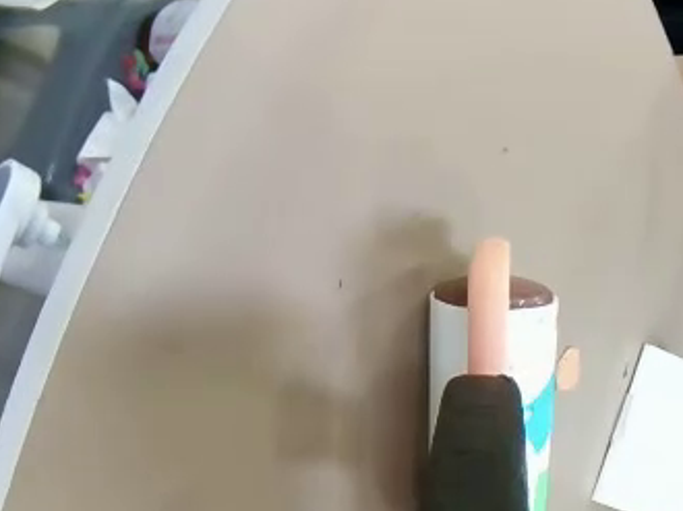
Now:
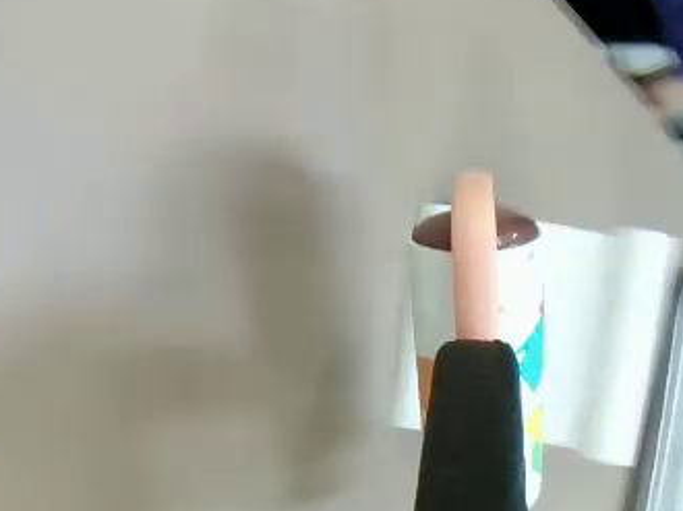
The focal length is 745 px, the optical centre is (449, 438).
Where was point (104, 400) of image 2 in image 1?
hidden
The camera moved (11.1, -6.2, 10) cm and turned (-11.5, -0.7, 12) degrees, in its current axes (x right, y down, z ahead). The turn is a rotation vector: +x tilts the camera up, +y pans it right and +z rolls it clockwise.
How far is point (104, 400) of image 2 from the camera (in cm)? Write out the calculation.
Same point in image 1: hidden, so can't triangulate
Depth by eye ≈ 20.5 cm
